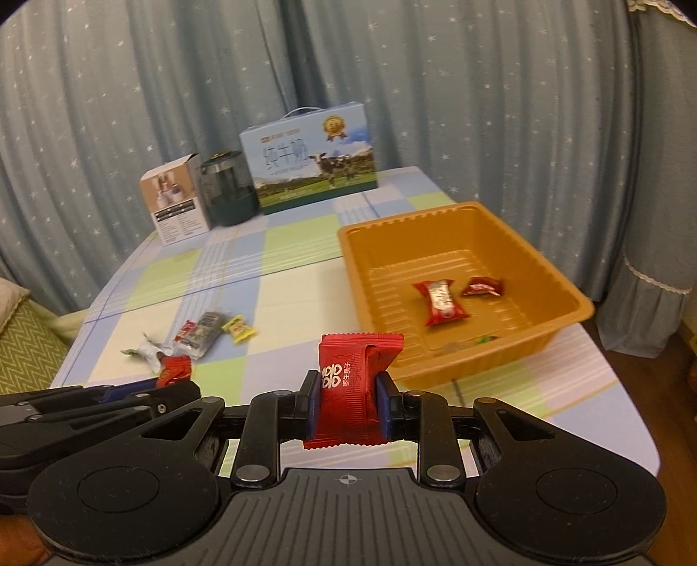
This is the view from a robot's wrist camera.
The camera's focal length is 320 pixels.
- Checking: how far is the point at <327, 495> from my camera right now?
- Approximately 0.051 m
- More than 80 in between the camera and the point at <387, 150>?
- No
